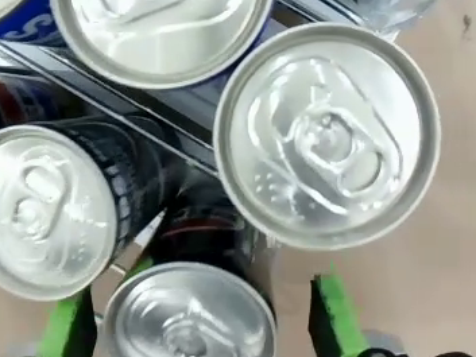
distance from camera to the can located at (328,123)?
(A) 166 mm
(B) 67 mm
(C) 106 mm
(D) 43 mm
C
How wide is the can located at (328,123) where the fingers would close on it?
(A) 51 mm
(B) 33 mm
A
